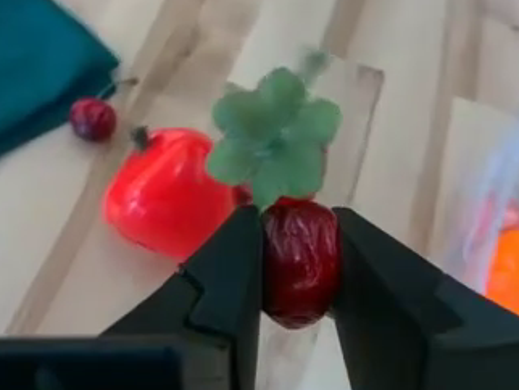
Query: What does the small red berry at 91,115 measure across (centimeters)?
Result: 2.2 centimeters
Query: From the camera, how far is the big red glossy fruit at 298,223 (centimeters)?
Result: 9.5 centimeters
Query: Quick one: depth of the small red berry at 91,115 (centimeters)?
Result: 26.5 centimeters
